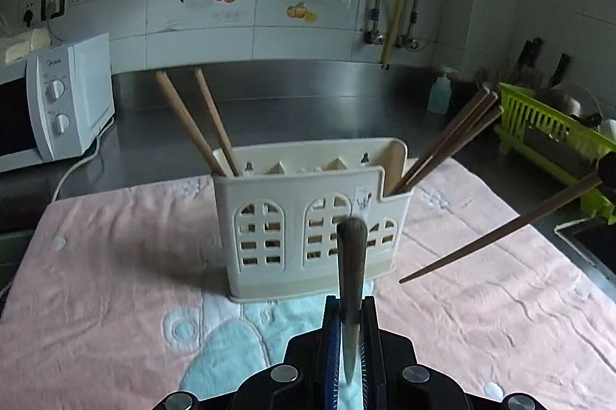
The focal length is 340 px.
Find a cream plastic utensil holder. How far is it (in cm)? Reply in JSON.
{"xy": [282, 213], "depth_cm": 28.7}
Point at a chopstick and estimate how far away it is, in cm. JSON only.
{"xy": [180, 107], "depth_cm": 20.8}
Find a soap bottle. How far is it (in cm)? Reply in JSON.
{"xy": [439, 97], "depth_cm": 105.1}
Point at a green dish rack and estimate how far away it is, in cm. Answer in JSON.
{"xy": [522, 112], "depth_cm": 75.3}
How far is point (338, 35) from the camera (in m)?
0.991
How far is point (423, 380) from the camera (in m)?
0.075
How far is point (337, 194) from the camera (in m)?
0.297
